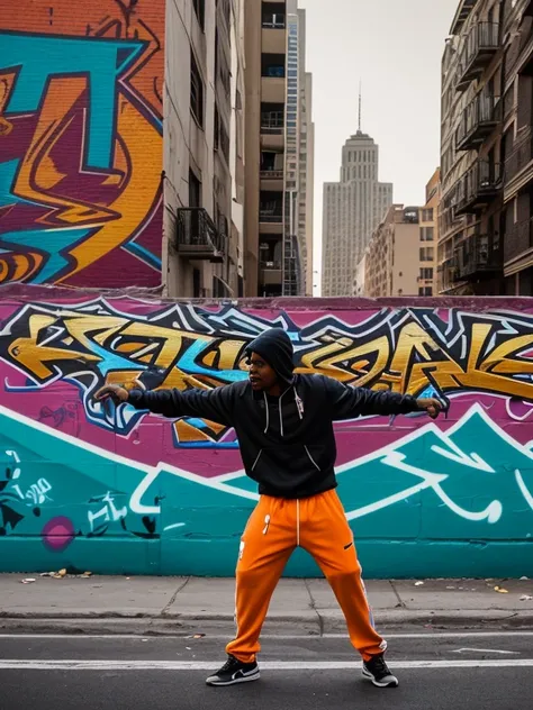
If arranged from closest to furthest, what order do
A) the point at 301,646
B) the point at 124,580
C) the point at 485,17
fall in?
the point at 301,646, the point at 124,580, the point at 485,17

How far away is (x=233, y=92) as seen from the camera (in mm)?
39750

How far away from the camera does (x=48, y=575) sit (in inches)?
284

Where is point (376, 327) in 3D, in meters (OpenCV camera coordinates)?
(0.90, -0.23, 7.24)

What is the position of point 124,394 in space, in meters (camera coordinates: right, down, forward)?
(-0.77, 0.22, 4.77)

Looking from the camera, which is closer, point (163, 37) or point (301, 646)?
point (301, 646)

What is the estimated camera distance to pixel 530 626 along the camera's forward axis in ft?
19.6

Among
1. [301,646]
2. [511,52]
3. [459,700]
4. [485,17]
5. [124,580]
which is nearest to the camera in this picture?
[459,700]

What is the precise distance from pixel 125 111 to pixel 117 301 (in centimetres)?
1088

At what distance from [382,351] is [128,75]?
471 inches

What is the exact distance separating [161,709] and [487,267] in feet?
133

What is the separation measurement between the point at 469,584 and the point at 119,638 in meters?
2.88

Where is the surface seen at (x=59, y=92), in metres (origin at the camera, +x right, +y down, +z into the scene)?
(-4.04, -5.11, 17.09)

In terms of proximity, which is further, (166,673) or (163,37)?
(163,37)

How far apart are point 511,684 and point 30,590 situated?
3.70 m

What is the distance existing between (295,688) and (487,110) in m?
43.2

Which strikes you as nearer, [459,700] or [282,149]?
[459,700]

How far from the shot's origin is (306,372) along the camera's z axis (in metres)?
7.20

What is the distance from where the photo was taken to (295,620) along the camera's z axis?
5973 millimetres

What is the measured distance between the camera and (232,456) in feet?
23.9

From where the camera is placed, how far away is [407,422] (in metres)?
7.23

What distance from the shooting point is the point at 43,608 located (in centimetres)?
616

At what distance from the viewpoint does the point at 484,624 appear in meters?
6.00
